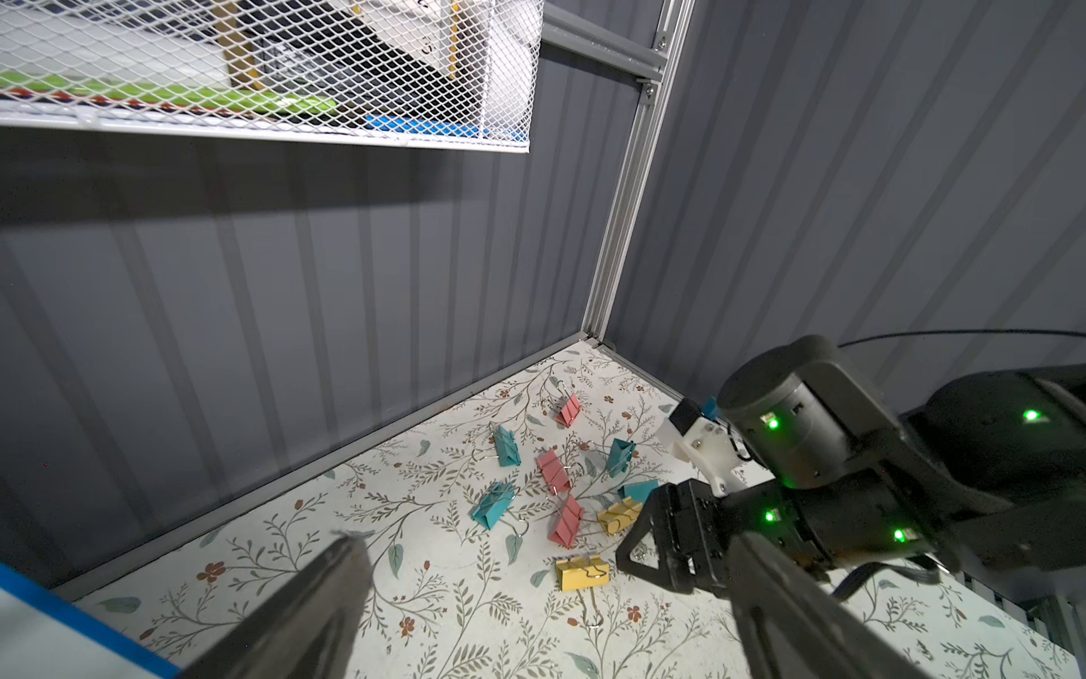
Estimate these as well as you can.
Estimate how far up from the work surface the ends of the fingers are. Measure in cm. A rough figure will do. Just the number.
30
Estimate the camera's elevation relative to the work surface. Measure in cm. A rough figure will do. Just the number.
39
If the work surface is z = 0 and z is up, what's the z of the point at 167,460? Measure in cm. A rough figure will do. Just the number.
6
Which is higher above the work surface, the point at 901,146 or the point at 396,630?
point at 901,146
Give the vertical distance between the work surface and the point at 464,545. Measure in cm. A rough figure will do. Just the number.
0
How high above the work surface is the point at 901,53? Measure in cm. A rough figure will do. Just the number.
49
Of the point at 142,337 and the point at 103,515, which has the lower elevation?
point at 103,515
